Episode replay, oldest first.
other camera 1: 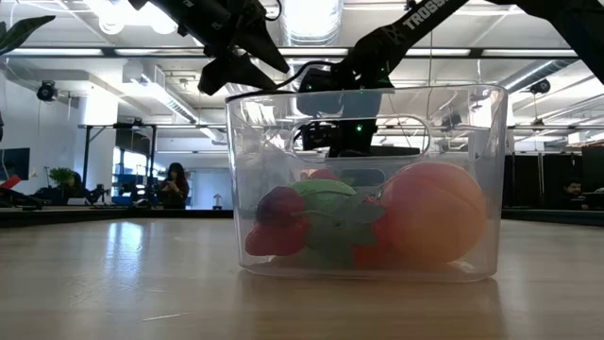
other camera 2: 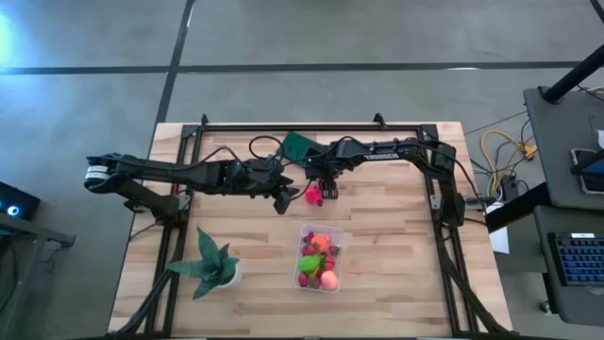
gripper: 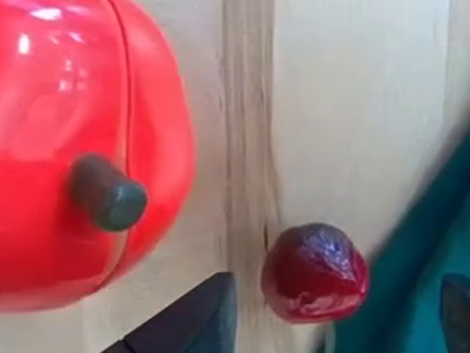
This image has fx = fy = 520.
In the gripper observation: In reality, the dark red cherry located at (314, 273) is 2.3 cm wide.
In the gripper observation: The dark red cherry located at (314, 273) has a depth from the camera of 11.2 cm.
